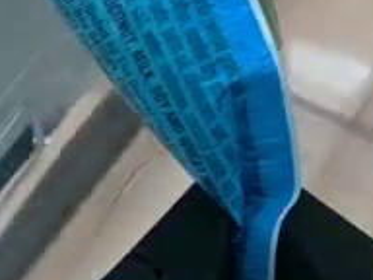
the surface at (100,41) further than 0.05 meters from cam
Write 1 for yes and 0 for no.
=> 1
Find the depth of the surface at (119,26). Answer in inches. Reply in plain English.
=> The surface at (119,26) appears at a camera distance of 3.1 inches.
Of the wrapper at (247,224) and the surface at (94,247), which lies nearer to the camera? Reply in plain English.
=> Comparing the wrapper at (247,224) with the surface at (94,247), the nearer to the camera is the wrapper at (247,224).
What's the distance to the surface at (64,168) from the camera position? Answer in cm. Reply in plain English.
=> The surface at (64,168) sits 33.7 centimeters from the camera.
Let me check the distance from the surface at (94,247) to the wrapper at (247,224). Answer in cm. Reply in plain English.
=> The distance separating the surface at (94,247) and the wrapper at (247,224) is roughly 25.1 centimeters.
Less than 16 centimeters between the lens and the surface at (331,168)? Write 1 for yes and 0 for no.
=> 0
